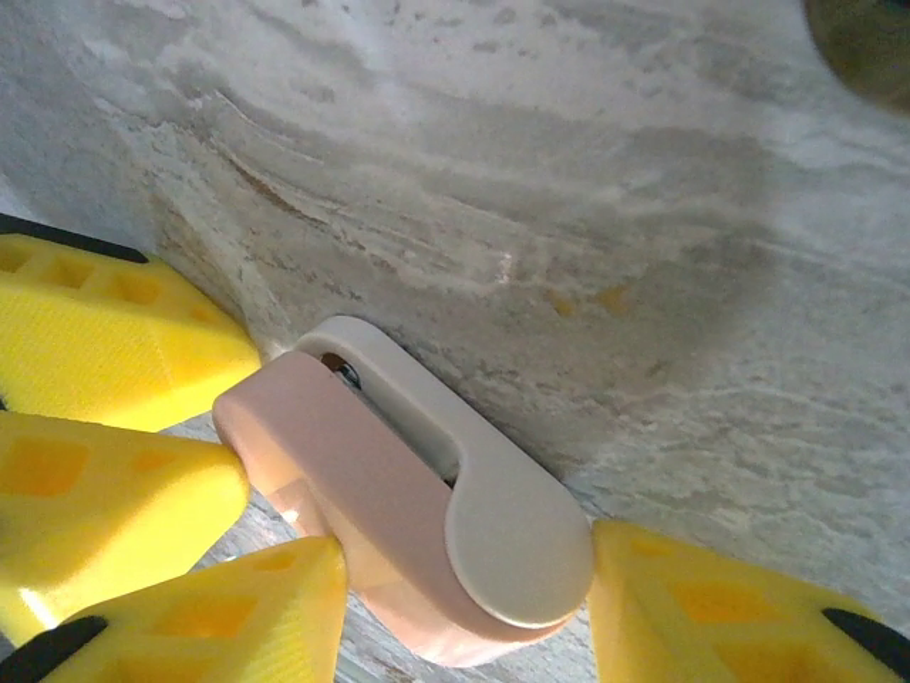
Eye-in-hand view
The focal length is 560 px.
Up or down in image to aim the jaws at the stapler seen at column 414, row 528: Up.
